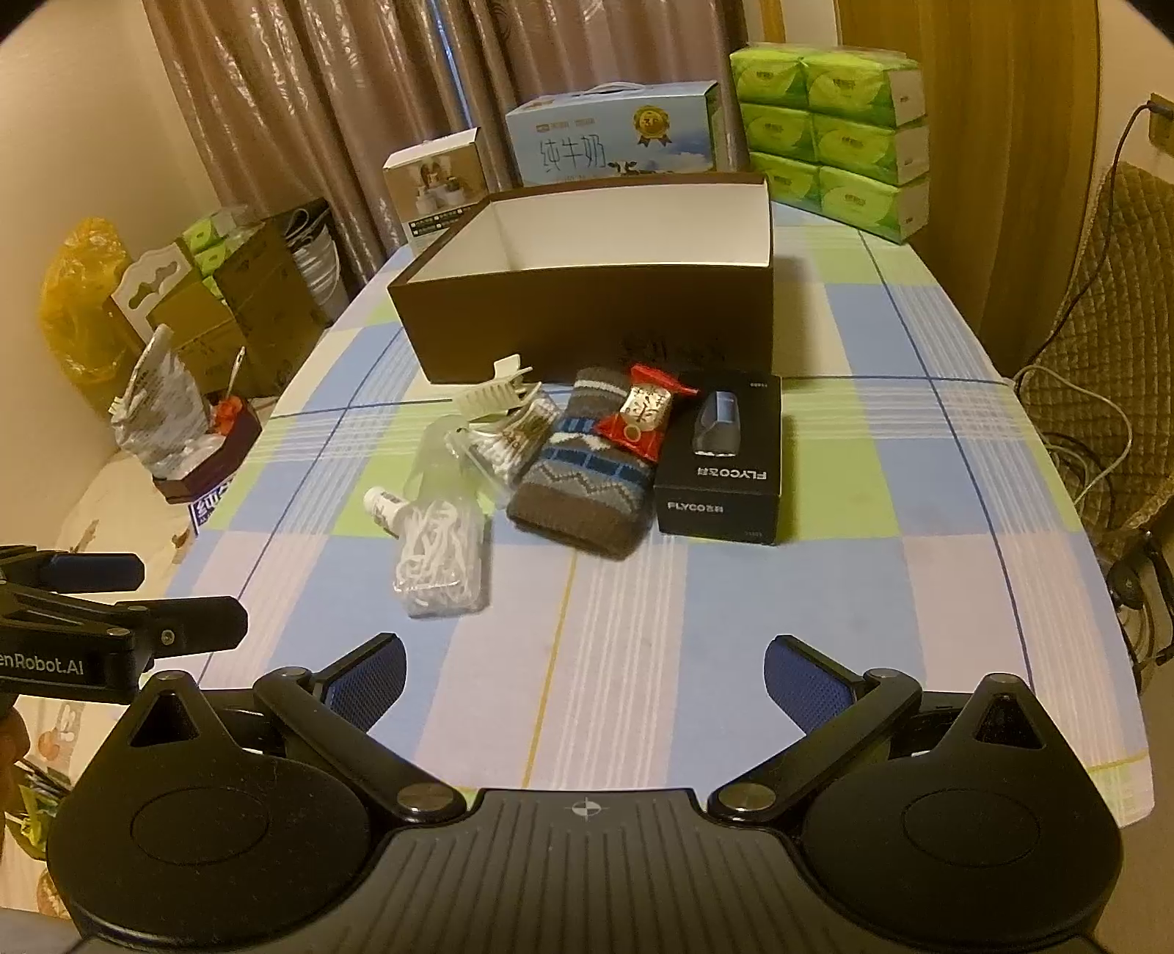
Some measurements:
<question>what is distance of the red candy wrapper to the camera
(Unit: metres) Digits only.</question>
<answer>0.364</answer>
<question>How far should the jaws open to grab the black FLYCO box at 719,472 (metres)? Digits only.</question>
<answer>0.079</answer>
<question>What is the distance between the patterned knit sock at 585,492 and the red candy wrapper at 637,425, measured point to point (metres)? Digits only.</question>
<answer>0.057</answer>
